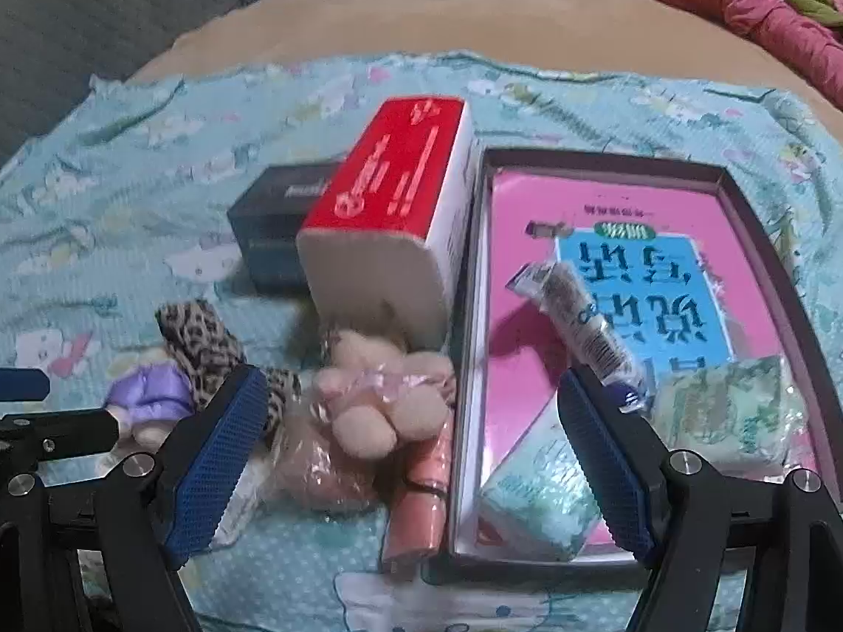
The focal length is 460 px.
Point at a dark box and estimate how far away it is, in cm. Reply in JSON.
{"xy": [277, 229], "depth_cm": 28.7}
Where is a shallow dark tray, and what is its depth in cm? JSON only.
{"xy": [788, 288], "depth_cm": 23.4}
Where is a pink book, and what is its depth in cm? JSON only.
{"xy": [638, 267], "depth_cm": 29.2}
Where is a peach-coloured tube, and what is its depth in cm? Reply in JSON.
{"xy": [416, 496], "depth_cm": 16.9}
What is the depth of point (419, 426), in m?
0.177
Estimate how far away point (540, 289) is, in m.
0.234
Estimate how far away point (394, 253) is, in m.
0.223
